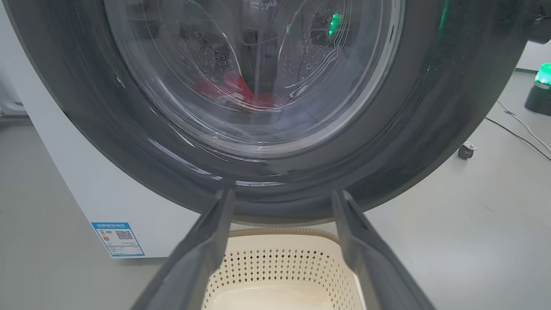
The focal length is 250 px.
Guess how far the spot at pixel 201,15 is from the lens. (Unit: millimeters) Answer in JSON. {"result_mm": 317}
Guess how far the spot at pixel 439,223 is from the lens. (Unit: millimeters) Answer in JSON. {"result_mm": 666}
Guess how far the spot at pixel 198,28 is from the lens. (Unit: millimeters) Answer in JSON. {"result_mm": 323}
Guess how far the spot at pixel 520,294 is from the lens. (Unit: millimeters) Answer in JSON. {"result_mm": 491}
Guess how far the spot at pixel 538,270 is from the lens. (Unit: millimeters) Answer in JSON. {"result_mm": 544}
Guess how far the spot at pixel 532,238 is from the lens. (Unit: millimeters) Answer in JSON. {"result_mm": 635}
